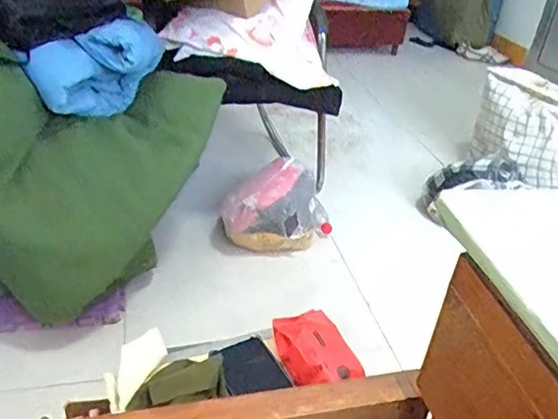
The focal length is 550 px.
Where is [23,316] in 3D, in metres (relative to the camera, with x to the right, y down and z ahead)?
(-0.589, 0.247, 1.268)

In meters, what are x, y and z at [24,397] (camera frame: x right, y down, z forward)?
(-0.520, 0.384, 1.122)

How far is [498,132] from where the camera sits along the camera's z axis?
1916 millimetres

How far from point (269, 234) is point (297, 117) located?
1.035m

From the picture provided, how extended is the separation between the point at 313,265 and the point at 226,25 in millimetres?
699

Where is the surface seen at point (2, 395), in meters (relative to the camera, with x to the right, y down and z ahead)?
(-0.559, 0.375, 1.110)

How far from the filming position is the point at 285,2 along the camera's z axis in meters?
1.640

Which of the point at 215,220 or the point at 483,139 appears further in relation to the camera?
the point at 483,139

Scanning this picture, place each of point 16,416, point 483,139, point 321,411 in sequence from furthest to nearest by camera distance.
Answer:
point 483,139 > point 16,416 > point 321,411

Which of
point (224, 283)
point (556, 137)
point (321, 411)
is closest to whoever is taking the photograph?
point (321, 411)

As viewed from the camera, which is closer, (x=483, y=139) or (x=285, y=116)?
(x=483, y=139)

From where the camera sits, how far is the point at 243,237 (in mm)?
1507

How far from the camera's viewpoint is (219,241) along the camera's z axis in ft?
4.908

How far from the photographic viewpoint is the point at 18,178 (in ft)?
4.220

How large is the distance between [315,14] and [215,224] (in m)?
0.702

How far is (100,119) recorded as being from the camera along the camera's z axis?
4.630ft

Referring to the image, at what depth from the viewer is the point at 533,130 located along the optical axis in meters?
1.807

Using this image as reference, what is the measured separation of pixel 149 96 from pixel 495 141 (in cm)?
121.0

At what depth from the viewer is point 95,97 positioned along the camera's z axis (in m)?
1.397

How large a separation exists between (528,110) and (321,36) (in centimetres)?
75.7

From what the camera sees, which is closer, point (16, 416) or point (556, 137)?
point (16, 416)

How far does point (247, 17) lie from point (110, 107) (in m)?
0.456

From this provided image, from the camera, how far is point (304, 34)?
1.629 meters
